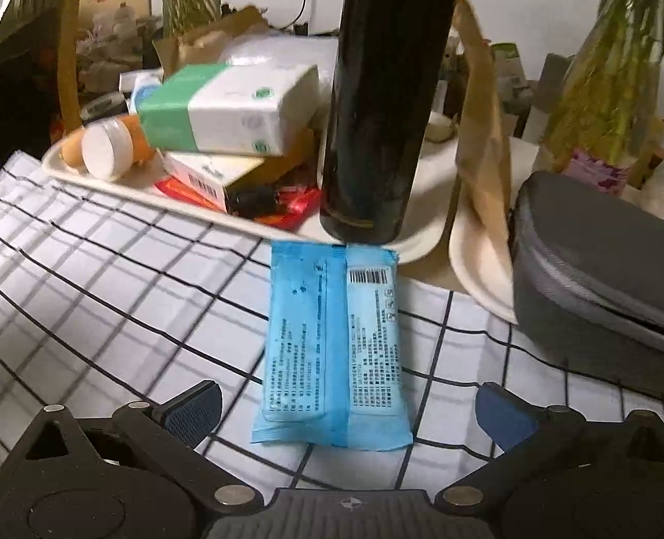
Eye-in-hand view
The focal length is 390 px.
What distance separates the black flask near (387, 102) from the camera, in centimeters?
21.1
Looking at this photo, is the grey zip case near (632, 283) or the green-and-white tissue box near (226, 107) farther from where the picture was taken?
green-and-white tissue box
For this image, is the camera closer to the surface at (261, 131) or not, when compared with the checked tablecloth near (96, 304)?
No.
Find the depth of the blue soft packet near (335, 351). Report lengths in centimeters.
20.2
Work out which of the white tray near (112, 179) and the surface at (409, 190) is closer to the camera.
surface at (409, 190)
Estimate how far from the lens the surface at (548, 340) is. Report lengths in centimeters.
19.6
